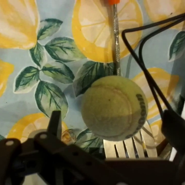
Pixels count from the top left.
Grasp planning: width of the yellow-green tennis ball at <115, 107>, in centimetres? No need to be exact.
6 centimetres

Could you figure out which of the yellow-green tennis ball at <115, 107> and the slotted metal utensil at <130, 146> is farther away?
the slotted metal utensil

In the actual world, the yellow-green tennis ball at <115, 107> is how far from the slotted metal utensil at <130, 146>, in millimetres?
96 millimetres

